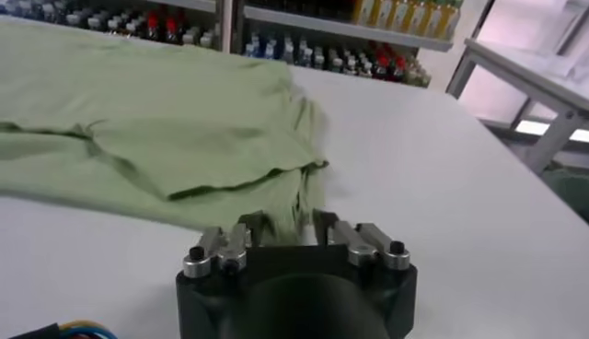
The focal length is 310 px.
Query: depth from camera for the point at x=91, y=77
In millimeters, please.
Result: 350 millimetres.
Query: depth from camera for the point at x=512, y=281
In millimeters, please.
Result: 228 millimetres.
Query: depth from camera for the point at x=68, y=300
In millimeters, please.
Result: 159 millimetres.
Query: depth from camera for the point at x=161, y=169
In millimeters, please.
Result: 246 millimetres.
